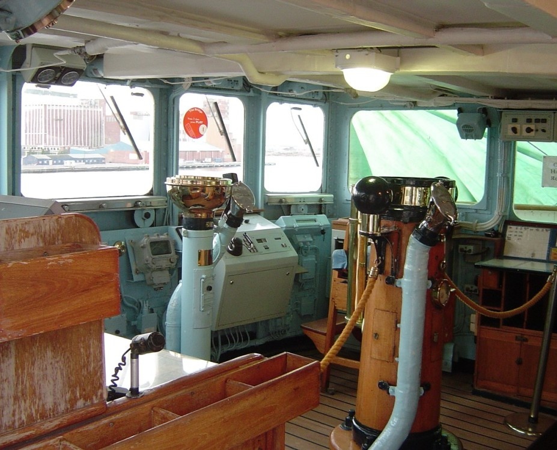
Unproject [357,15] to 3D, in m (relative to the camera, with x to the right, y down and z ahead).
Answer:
(0.27, -0.71, 2.23)

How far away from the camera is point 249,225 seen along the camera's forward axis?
5.98 metres

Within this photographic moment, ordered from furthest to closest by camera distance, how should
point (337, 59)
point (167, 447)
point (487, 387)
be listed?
point (487, 387) > point (337, 59) > point (167, 447)

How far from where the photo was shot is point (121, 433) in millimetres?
1576

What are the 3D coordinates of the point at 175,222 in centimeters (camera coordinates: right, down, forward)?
(-90, -2, 572)

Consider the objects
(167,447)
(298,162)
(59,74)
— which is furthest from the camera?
(298,162)

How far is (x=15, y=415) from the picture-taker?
1.45m

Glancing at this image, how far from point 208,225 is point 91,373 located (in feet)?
8.83

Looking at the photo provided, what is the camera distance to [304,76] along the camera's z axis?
173 inches

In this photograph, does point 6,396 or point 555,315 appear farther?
point 555,315

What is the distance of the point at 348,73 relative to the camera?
3.67 m

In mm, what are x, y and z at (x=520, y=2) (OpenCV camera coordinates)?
(672, -619, 1825)

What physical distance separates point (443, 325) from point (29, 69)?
3201 millimetres

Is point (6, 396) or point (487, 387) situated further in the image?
point (487, 387)

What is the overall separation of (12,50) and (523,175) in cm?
445

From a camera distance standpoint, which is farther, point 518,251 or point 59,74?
point 518,251

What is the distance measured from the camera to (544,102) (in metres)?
5.49

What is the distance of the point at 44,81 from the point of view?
459cm

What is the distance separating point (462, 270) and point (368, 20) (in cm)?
422

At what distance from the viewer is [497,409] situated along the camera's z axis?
5.17 meters

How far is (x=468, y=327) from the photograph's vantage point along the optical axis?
242 inches

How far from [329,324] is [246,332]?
993 mm

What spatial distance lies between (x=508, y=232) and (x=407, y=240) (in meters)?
2.57
